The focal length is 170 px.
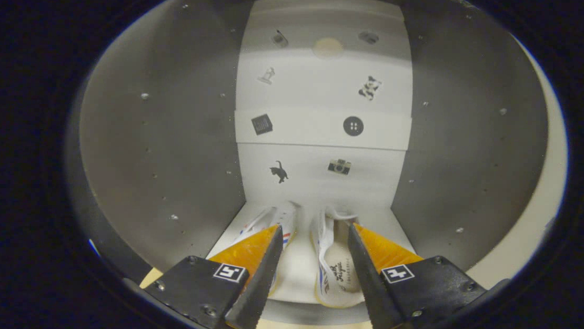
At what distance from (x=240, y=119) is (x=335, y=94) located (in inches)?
7.27

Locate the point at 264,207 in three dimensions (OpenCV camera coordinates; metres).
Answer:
(-0.064, 0.113, 0.374)

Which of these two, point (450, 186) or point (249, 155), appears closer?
point (450, 186)

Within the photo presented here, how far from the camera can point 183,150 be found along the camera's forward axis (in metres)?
0.20

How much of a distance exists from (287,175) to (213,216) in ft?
0.55

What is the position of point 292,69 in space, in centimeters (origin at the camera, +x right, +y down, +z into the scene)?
(-0.4, -19.4, 26.1)

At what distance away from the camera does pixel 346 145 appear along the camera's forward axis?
11.38 inches

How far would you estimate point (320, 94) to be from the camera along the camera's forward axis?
268mm

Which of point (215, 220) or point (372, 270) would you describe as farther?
point (215, 220)

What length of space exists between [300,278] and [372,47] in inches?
17.77

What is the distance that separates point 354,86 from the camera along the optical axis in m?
0.25

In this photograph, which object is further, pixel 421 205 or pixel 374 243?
pixel 421 205

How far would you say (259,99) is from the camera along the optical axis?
0.950ft

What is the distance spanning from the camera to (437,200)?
6.94 inches

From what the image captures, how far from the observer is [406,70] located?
21.8cm

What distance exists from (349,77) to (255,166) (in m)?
0.26

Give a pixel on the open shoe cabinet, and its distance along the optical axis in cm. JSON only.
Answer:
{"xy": [171, 143], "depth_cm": 17.3}

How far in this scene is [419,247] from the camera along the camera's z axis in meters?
0.19
